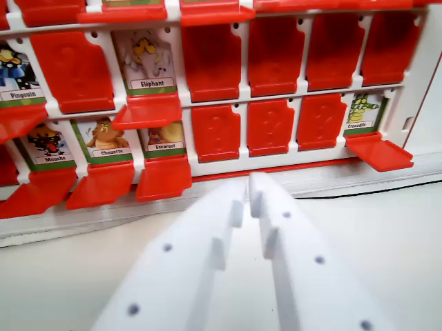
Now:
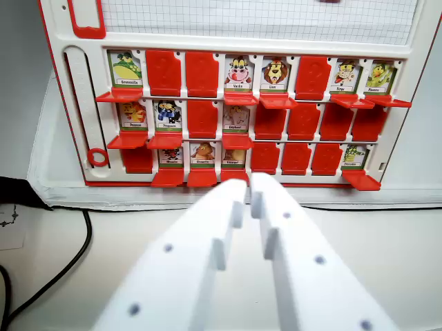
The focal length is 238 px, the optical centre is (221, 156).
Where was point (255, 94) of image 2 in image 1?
[170, 7]
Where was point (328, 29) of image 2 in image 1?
out of view
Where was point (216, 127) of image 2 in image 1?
[111, 86]
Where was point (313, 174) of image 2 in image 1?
[300, 149]
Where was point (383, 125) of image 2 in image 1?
[414, 53]
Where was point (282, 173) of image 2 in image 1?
[250, 154]
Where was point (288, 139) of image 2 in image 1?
[252, 96]
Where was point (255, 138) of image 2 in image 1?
[193, 101]
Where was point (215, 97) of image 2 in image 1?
[86, 21]
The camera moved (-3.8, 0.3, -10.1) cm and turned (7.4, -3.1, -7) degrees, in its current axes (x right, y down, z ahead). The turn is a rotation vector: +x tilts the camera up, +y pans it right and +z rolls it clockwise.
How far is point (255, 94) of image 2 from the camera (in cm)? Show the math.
Same point in image 1: (170, 7)
Lens distortion: small
Corrected for the turn = (170, 7) rotated by (-7.4, 3.1, 7) degrees = (202, 44)
Disparity in x = 202 - 255 = -53 px
Pixels from centre = 202 - 221 = -19 px
Depth = (focal length · move right - pixels from centre · move ahead) / disparity = (238 · (-3.8) - (-19) · (-10.1)) / (-53) = (-904.4 - 191.9) / (-53) = -1096.3 / (-53) = 20.7 cm
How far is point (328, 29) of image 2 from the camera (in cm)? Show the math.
Same point in image 1: out of view, so can't triangulate
Depth ≈ 19.4 cm
